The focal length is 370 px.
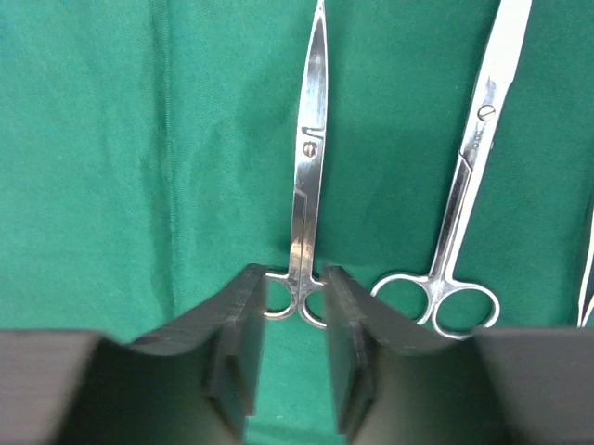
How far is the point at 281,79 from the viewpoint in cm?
13.2

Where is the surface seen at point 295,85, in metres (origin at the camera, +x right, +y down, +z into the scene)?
(0.000, -0.049, 0.132)

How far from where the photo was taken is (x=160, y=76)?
13.9 cm

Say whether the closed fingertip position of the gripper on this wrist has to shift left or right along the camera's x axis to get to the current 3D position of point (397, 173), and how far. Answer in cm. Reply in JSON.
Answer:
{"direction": "right", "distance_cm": 4.2}

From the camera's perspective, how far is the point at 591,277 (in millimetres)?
141

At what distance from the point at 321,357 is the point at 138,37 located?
16.4 centimetres

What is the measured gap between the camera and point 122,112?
0.149m

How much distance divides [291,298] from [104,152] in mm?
106

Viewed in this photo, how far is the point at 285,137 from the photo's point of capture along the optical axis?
0.141m

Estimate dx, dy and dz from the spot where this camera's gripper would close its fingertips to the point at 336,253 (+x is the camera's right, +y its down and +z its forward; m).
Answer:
(0.021, -0.005, 0.010)

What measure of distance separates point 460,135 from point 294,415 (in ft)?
0.572

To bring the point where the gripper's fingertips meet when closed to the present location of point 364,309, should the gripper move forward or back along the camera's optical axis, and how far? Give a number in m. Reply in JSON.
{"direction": "back", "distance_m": 0.057}

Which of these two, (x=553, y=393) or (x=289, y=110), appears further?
(x=289, y=110)

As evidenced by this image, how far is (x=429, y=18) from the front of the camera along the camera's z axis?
0.380 feet

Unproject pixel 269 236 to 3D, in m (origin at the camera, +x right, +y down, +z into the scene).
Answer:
(-0.011, 0.007, 0.161)

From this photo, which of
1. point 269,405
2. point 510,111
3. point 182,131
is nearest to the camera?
point 510,111

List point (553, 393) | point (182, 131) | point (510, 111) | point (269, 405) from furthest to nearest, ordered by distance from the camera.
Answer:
point (269, 405) → point (182, 131) → point (510, 111) → point (553, 393)

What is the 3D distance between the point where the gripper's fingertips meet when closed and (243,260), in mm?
29

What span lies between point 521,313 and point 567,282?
0.022m

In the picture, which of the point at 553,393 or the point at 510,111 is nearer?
the point at 553,393

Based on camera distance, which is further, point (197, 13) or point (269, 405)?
point (269, 405)

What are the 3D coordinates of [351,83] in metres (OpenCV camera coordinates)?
(0.020, -0.049, 0.129)

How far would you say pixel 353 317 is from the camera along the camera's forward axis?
0.087 meters

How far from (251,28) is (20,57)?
9.8 cm

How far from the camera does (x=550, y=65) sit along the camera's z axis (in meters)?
0.115

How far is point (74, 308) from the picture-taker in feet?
0.671
